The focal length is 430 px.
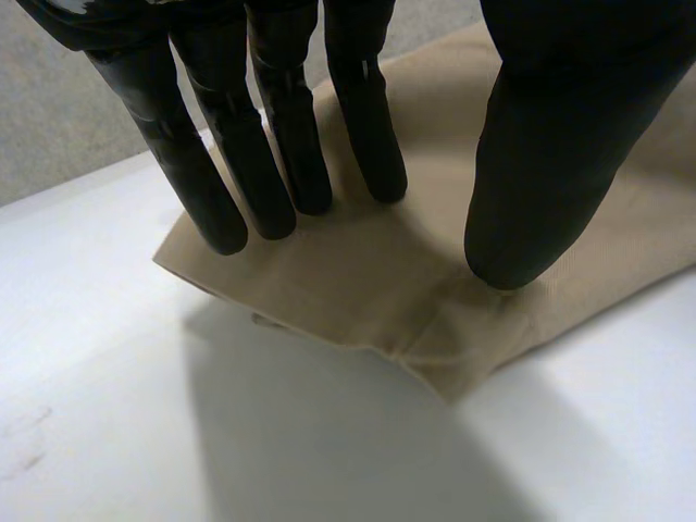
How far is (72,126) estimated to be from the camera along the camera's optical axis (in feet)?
1.988

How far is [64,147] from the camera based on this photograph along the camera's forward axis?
2.007 ft

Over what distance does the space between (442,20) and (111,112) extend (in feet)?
1.876

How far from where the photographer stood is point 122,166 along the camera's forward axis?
610 mm

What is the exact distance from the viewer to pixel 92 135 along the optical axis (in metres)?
0.620

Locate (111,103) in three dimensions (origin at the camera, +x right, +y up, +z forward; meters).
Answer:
(-0.344, 0.233, 0.613)

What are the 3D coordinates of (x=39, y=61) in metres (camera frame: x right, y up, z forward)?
(-0.412, 0.271, 0.564)

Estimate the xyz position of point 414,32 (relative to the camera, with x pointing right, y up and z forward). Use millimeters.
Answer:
(116, 409, 745)

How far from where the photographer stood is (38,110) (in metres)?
0.583

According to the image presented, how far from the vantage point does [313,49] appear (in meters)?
0.688

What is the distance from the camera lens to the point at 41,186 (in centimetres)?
61.9

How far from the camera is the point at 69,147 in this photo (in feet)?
2.015

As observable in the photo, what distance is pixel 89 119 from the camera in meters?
0.610
